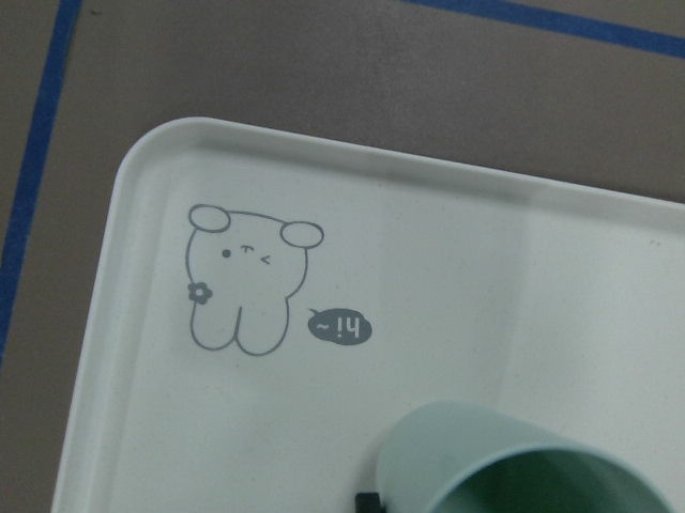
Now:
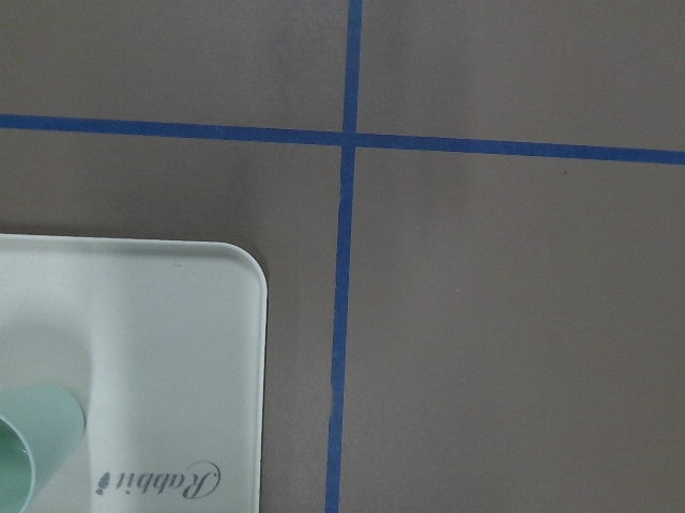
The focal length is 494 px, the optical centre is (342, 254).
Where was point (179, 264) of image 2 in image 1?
[659, 240]
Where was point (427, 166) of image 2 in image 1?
out of view
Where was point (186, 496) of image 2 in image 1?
out of view
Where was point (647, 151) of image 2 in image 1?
out of view
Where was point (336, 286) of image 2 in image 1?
out of view
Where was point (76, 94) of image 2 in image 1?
out of view
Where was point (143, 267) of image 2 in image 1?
[606, 238]
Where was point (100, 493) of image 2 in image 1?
out of view
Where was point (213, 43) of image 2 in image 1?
out of view
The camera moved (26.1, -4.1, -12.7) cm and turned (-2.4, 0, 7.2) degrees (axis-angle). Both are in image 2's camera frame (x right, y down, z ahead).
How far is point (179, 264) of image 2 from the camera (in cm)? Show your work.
In image 1: (659, 240)
Lens distortion: small
Without the rotation = (659, 240) rotated by (2.4, 0, -7.2) degrees = (655, 179)
Disparity in x = 655 − 179 = 476 px
Pixels from centre = 655 − 342 = 313 px
Depth = (focal length × move right − pixels from centre × move ahead) / disparity = (494 × 26.1 − 313 × (-12.7)) / 476 = (12893.4 − (-3975.1)) / 476 = 16868.5 / 476 = 35.4 cm
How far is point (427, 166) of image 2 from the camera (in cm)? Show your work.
In image 1: out of view, so can't triangulate
Depth by eye ≈ 36.5 cm
